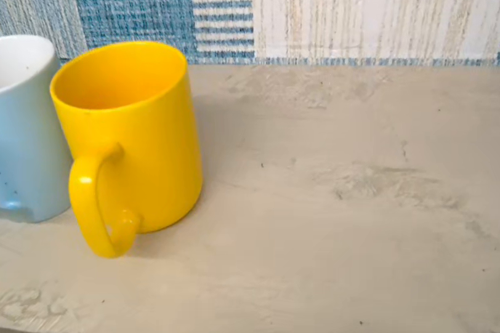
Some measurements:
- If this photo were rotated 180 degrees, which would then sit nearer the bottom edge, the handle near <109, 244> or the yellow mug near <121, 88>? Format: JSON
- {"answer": "the yellow mug"}
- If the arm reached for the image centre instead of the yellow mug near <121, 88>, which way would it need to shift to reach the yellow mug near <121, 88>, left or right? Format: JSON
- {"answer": "left"}
